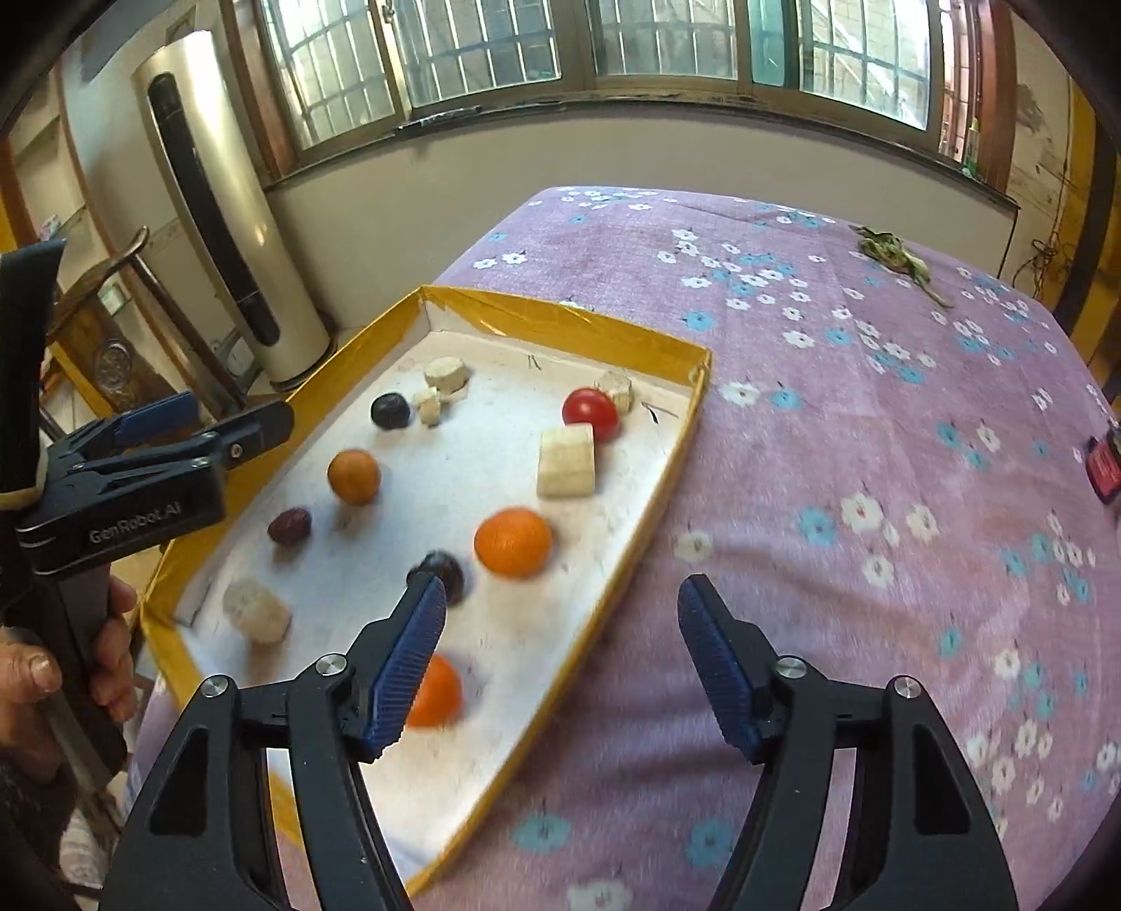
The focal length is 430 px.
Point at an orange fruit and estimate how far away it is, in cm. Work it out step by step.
Position in the image: (516, 539)
Endpoints: (476, 532), (550, 550)
Apparent size = √((550 - 476)² + (550 - 532)²) = 76 px
Real size ≈ 3.4 cm
Distance from the camera = focal length × real size / apparent size = 430 × 3.4 / 76 = 19.2 cm
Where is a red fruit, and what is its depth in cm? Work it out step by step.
Position in the image: (586, 406)
Endpoints: (567, 398), (618, 428)
Apparent size = √((618 - 567)² + (428 - 398)²) = 59 px
Real size ≈ 3.3 cm
Distance from the camera = focal length × real size / apparent size = 430 × 3.3 / 59 = 24.1 cm
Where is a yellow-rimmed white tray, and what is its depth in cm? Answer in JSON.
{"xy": [516, 640], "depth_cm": 18.3}
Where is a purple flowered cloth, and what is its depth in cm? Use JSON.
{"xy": [885, 497], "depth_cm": 19.5}
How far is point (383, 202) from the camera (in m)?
1.263
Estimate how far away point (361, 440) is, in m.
0.266
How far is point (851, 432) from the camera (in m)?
0.226
